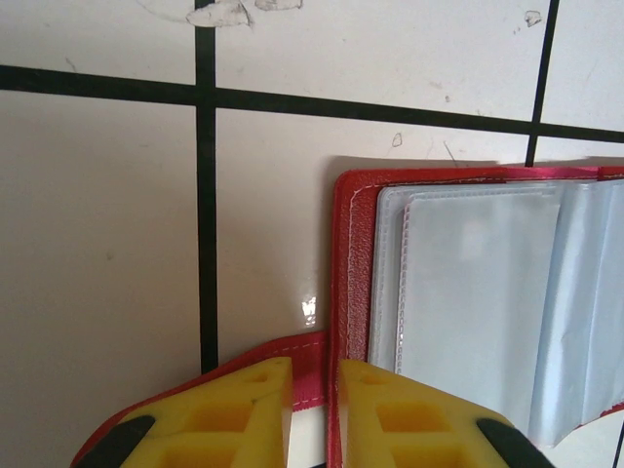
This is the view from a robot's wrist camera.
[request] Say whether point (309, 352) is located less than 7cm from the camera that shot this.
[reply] no
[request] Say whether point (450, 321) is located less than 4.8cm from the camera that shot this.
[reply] no
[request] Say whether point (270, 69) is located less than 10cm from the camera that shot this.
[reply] yes
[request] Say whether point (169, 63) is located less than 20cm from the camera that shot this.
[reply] yes
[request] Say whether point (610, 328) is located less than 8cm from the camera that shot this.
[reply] no
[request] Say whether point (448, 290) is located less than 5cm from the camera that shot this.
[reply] no
